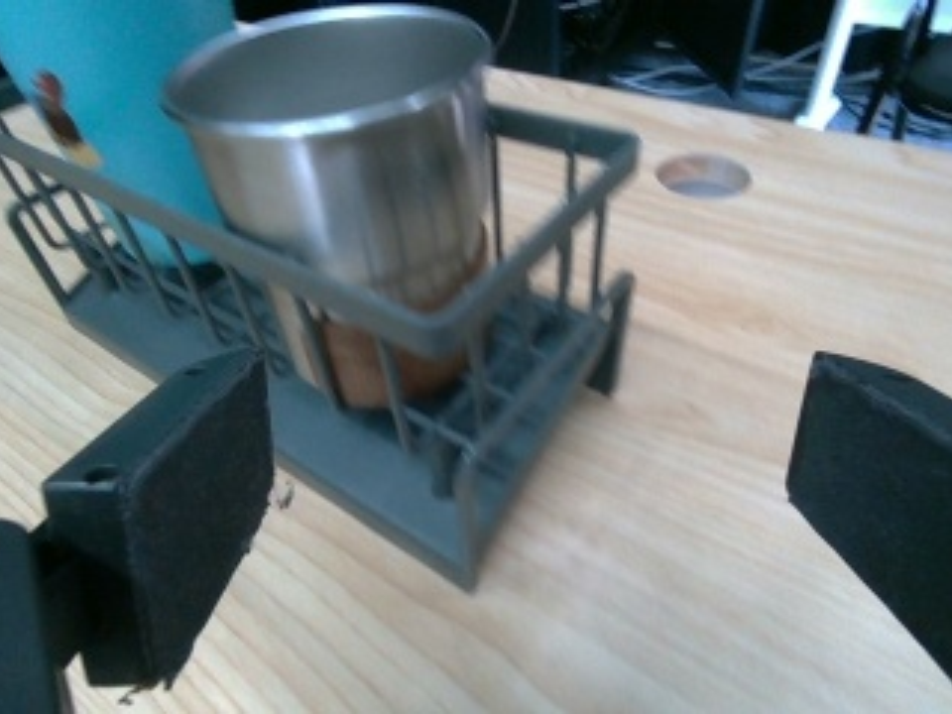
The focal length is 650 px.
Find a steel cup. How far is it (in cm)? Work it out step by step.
Position in the image: (349, 179)
Edge pixels: (193, 150), (485, 156)
Size in pixels = sqrt((485 - 193)**2 + (156 - 150)**2) = 292 px
Real size ~ 6.4 cm
Distance = focal length * real size / size in pixels = 650 * 6.4 / 292 = 14.2 cm
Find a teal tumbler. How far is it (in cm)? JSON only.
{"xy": [90, 75], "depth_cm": 18.8}
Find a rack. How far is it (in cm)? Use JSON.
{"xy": [432, 489], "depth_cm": 19.5}
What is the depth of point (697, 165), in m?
0.37
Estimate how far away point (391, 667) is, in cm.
17.8
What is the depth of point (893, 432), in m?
0.07
